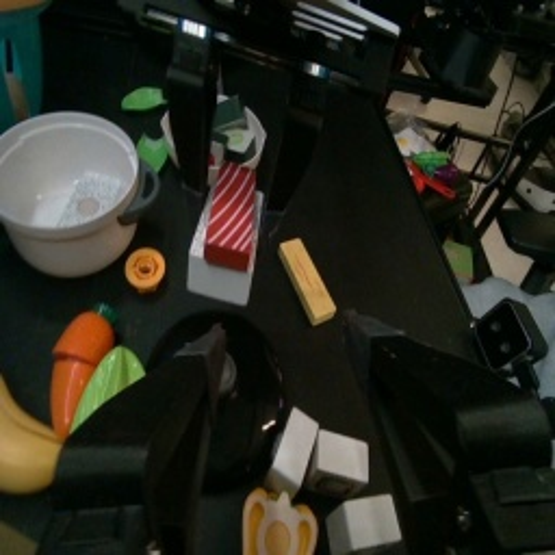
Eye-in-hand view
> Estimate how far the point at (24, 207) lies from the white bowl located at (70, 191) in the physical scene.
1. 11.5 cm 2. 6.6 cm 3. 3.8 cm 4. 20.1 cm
3. 3.8 cm
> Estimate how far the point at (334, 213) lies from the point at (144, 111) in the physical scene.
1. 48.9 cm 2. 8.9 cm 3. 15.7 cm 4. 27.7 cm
4. 27.7 cm
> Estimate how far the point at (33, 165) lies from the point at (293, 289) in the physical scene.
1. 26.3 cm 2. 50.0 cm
1. 26.3 cm
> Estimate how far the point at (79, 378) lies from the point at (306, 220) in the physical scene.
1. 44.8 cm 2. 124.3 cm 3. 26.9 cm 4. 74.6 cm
3. 26.9 cm
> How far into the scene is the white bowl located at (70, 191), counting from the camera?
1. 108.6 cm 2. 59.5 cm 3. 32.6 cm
3. 32.6 cm
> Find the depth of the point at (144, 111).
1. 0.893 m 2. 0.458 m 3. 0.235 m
2. 0.458 m
